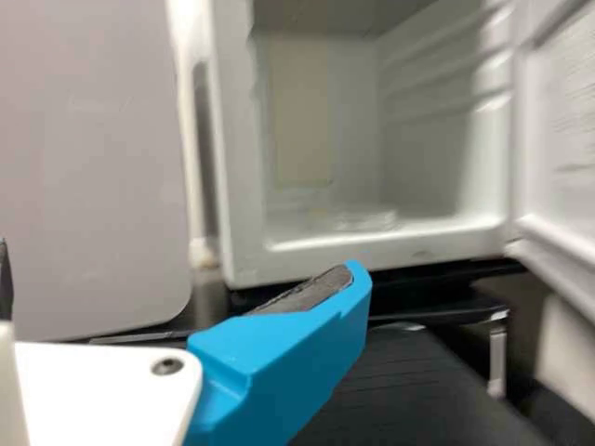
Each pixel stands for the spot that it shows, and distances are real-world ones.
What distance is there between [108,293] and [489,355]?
0.38 m

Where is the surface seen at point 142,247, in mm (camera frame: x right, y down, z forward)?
(-141, 23, 382)

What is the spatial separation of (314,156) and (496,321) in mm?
378

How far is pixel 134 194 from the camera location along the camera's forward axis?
37.3 cm

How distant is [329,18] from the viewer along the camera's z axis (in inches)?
23.67

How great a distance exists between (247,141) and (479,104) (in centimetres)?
29.3

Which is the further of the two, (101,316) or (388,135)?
(388,135)

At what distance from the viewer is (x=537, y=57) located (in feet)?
1.39

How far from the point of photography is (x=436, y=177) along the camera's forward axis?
576 millimetres

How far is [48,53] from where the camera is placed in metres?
0.34

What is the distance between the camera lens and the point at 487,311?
42.8 cm

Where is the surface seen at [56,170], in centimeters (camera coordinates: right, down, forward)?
(-20.1, -4.3, 35.3)

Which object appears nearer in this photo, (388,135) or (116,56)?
(116,56)

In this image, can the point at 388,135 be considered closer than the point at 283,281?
No

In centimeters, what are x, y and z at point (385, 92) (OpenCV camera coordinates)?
(14.2, -20.9, 67.5)

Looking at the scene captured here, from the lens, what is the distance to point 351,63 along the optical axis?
67.6 centimetres

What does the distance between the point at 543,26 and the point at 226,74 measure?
30.5 centimetres

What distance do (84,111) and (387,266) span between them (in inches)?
12.14

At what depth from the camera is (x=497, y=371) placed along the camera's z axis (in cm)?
42.3

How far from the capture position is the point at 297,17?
1.943 feet

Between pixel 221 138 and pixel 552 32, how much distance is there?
0.32 meters
